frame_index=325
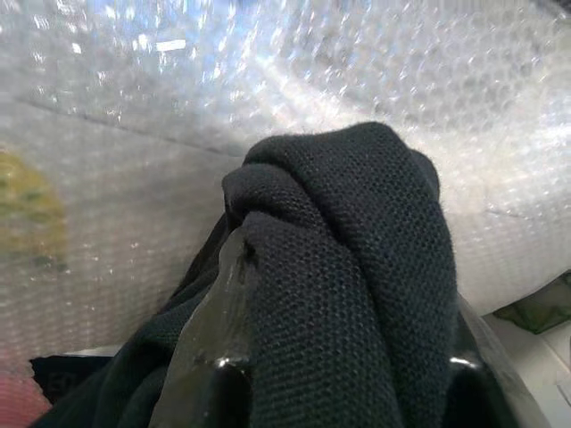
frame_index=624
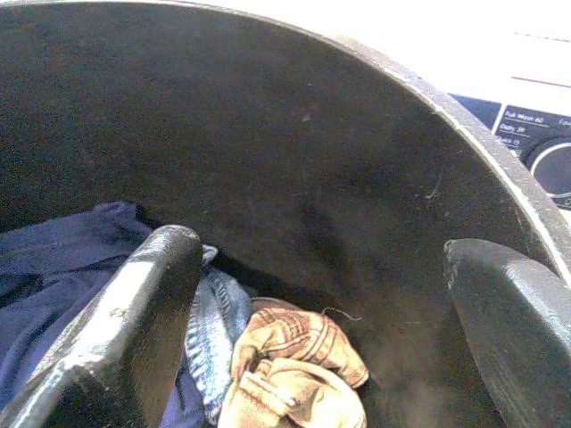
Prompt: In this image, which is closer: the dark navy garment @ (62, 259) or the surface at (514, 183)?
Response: surface at (514, 183)

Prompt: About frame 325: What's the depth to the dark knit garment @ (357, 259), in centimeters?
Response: 5.7

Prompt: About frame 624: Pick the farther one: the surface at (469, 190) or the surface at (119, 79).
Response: surface at (119, 79)

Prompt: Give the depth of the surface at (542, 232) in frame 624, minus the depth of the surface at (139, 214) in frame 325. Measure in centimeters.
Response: -6.7

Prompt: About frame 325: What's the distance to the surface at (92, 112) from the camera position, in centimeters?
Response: 13.1

